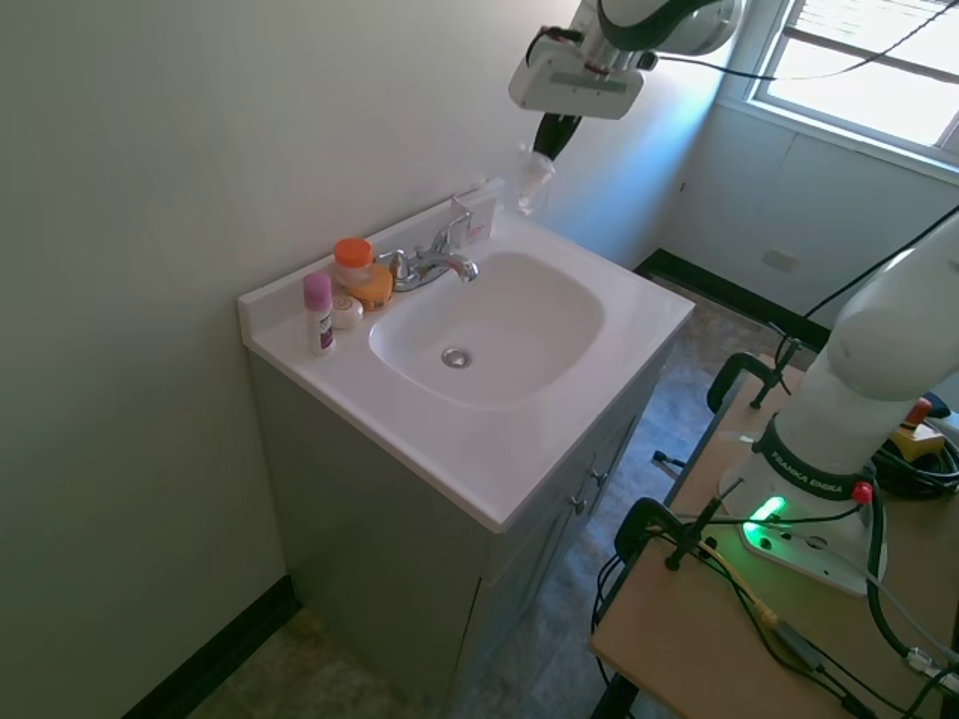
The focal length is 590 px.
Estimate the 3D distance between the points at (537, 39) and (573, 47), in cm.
5.3
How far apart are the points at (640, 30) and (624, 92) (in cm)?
23.6
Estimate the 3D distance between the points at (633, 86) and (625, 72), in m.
0.04
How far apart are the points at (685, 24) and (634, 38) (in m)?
0.05
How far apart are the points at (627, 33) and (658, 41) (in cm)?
3.3
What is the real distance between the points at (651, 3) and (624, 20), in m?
0.03
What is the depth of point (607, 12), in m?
0.61
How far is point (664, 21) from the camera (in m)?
0.58
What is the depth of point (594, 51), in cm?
73.1
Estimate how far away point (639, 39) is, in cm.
60.5
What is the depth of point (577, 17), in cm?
73.4
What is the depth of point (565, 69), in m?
0.75
